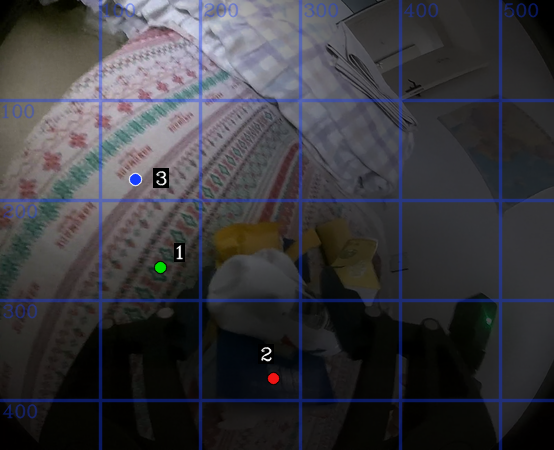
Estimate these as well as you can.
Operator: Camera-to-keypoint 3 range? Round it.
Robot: 14 cm
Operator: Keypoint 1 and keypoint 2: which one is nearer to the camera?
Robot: Keypoint 2
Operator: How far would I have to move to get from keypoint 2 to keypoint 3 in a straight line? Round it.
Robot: 16 cm
